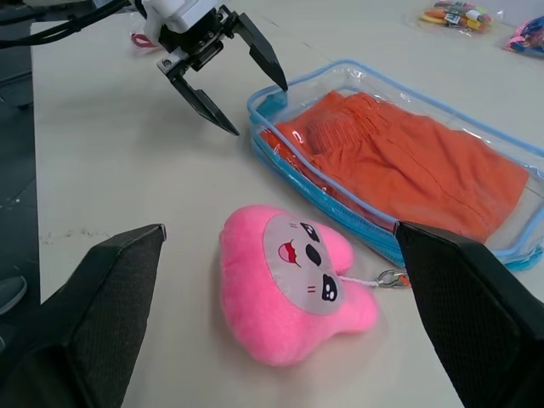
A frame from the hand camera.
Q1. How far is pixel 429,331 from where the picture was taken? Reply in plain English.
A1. It's roughly 3.3 inches from the lens.

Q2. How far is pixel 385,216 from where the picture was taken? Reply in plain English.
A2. It's roughly 9.2 inches from the lens.

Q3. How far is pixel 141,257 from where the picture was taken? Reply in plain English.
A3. It's roughly 3.2 inches from the lens.

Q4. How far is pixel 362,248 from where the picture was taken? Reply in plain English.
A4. It's roughly 9.6 inches from the lens.

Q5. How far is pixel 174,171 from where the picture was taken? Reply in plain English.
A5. It's roughly 11.8 inches from the lens.

